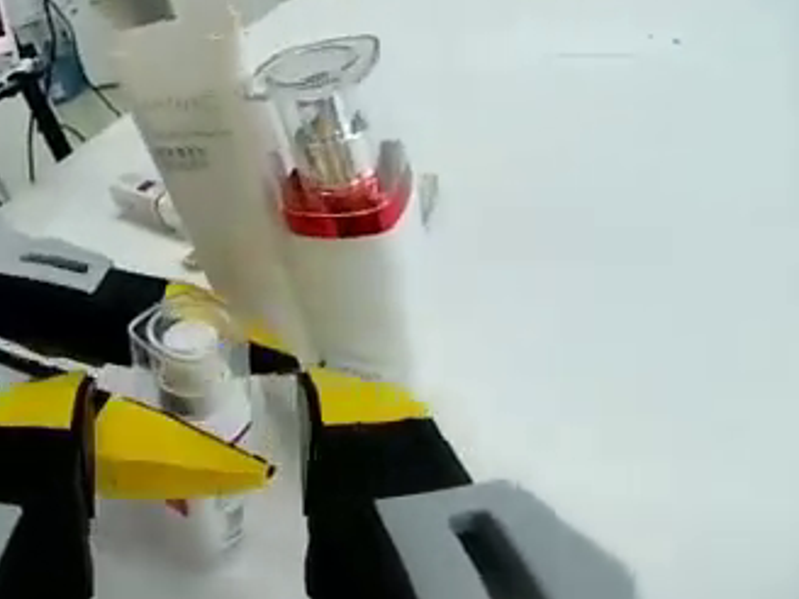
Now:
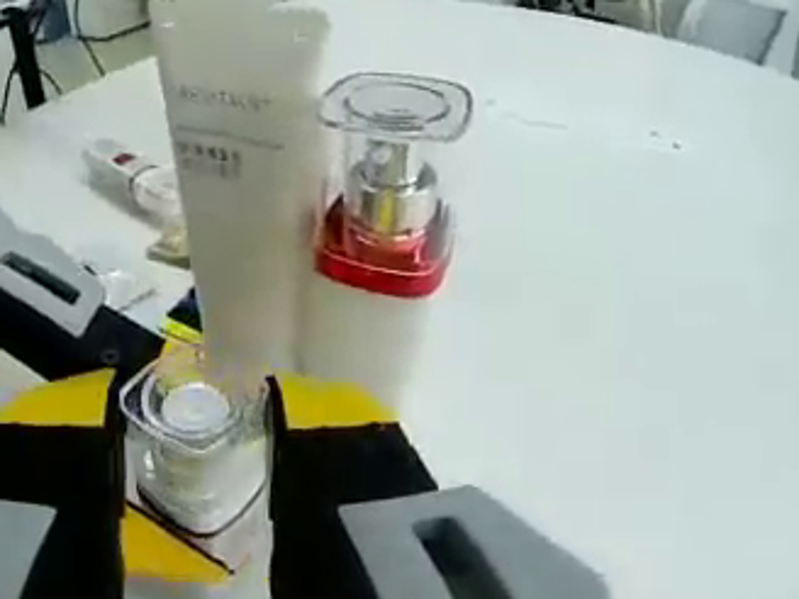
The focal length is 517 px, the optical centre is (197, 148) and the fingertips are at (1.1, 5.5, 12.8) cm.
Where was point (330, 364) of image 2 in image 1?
[331, 313]
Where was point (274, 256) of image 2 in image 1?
[253, 228]
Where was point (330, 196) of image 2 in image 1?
[286, 163]
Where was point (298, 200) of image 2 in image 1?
[259, 174]
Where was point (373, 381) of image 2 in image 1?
[372, 319]
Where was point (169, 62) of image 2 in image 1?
[129, 84]
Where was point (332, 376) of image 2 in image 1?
[353, 358]
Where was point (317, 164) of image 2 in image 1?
[267, 138]
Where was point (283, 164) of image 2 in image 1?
[239, 146]
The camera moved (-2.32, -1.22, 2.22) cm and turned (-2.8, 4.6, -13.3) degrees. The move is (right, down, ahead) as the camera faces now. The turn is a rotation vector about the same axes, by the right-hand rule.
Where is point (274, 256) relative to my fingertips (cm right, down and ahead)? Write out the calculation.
Same point in image 1: (253, 228)
Lens distortion: small
Without the rotation = (253, 228) rotated by (2.8, -4.6, 13.3) degrees = (195, 208)
Parallax in x = 195 - 274 = -79 px
Pixels from centre = 195 - 197 = -2 px
Depth = (focal length × move right - pixels from centre × move ahead) / parallax = (517 × (-2.32) - (-2) × 2.22) / (-79) = (-1199.44 - (-4.44)) / (-79) = -1195 / (-79) = 15.1 cm
Right of the camera = (x - centre x) × depth / focal length = (274 - 197) × 15.1 / 517 = 2.2 cm
Down from the camera = (y - centre y) × depth / focal length = (256 - 148) × 15.1 / 517 = 3.2 cm
From the fingertips = (right, down, depth) - fingertips = (2.2, 3.2, 15.1) - (1.1, 5.5, 12.8) = (1.1, -2.3, 2.3) cm
Would the fingertips close on that exact spot? no
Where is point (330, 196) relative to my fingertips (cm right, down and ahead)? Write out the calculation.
Same point in image 1: (286, 163)
Lens distortion: small
Without the rotation = (286, 163) rotated by (2.8, -4.6, 13.3) degrees = (241, 153)
Parallax in x = 241 - 330 = -89 px
Pixels from centre = 241 - 197 = 44 px
Depth = (focal length × move right - pixels from centre × move ahead) / parallax = (517 × (-2.32) - 44 × 2.22) / (-89) = (-1199.44 - 97.68) / (-89) = -1297.12 / (-89) = 14.6 cm
Right of the camera ≈ 3.9 cm
Down from the camera ≈ 1.4 cm
From the fingertips = (right, down, depth) - fingertips = (3.9, 1.4, 14.6) - (1.1, 5.5, 12.8) = (2.8, -4.1, 1.8) cm
Would the fingertips close on that exact spot? no
